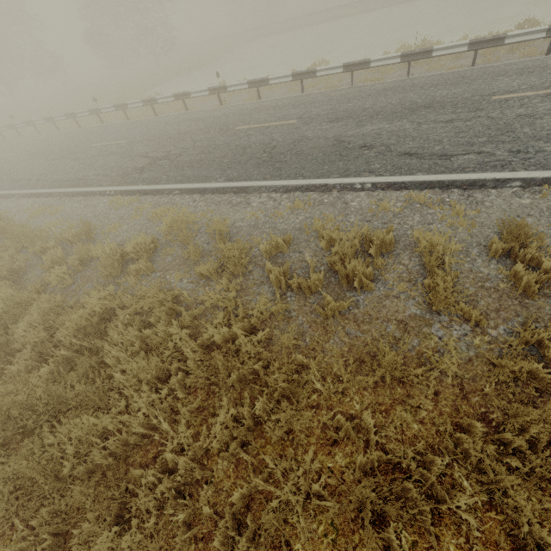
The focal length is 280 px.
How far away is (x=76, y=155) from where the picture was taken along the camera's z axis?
38.3 feet

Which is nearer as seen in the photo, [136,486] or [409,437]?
[409,437]

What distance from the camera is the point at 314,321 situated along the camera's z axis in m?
3.87

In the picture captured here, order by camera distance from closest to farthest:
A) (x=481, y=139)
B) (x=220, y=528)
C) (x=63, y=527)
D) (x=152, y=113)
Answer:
(x=220, y=528) < (x=63, y=527) < (x=481, y=139) < (x=152, y=113)

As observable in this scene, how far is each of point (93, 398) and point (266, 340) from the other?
7.65 ft

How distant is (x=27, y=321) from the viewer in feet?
16.1

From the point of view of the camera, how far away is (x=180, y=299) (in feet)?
15.5

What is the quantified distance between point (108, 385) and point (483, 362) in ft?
16.0

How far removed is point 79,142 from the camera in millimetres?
13211

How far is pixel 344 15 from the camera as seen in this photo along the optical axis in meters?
31.5

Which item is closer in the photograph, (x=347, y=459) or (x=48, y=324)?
(x=347, y=459)

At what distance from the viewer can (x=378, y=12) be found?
30.0m

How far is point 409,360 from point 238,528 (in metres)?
2.49

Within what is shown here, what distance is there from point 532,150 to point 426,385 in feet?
17.0

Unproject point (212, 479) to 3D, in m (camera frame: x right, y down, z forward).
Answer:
(-0.66, 2.14, 2.89)

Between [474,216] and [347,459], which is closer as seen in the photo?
[347,459]

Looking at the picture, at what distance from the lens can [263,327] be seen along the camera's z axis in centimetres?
403

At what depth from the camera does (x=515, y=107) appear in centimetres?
637

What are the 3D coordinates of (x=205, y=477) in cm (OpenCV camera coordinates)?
(-76, 217, 296)

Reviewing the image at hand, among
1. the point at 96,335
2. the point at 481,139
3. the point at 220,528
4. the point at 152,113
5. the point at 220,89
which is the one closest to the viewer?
the point at 220,528
